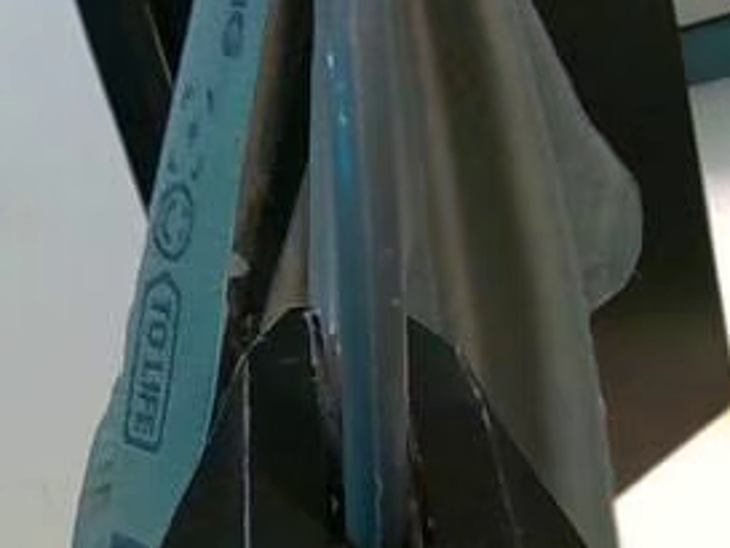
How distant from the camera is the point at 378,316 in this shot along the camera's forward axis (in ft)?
0.247

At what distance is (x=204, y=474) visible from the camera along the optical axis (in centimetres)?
7.9

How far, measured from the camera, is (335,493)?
75 millimetres

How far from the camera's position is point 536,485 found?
0.260ft

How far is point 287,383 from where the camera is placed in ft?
0.278

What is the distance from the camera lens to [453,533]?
0.073 m

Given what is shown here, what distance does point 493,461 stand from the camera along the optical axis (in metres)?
0.079

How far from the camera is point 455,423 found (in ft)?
0.268
